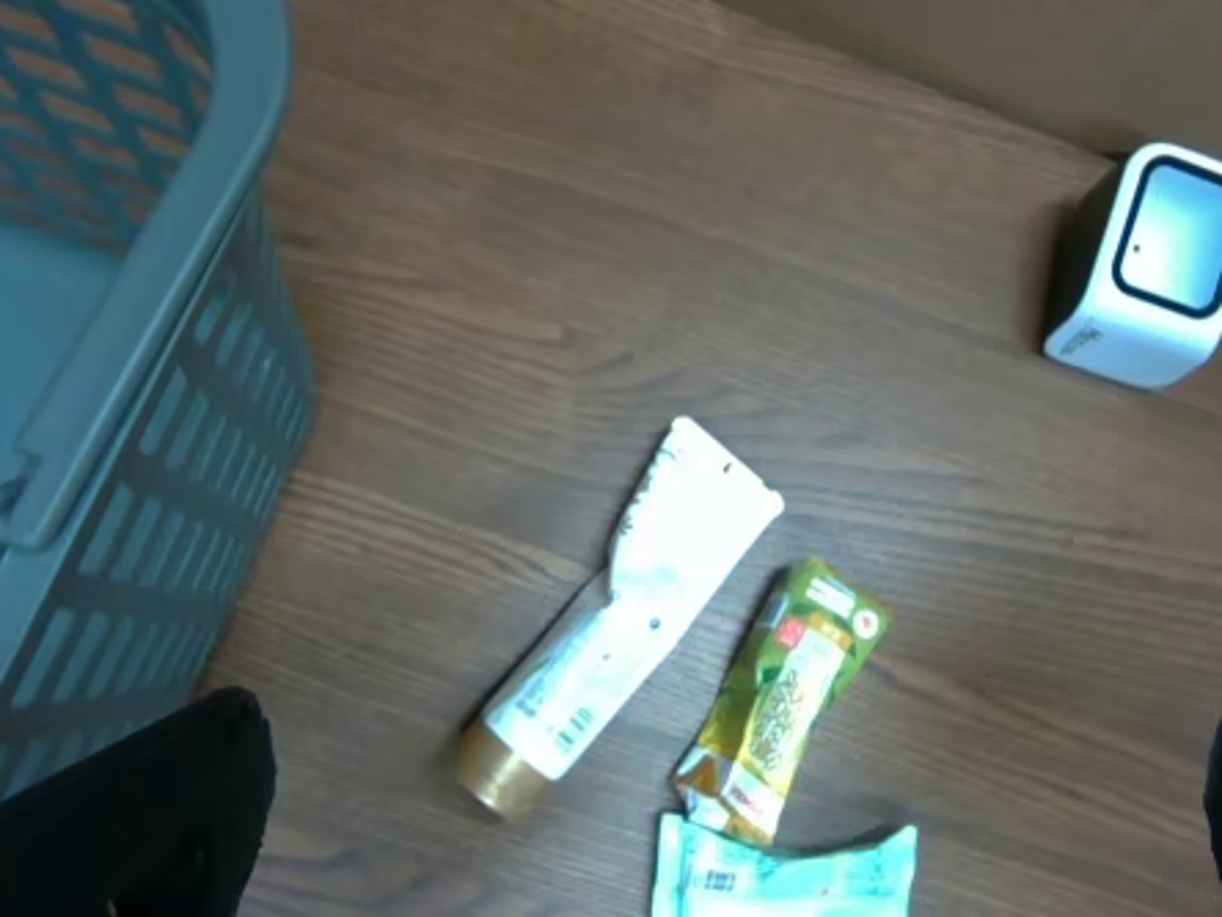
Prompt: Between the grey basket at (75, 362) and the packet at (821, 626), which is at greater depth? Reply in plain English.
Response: Comparing the grey basket at (75, 362) with the packet at (821, 626), the object at greater depth is the packet.

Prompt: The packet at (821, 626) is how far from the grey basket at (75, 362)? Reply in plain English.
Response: The vector from the grey basket at (75, 362) to the packet at (821, 626) has a length of 33.6 centimeters.

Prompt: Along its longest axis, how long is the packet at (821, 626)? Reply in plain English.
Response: Taking its longest dimension, the packet at (821, 626) measures about 13.5 centimeters.

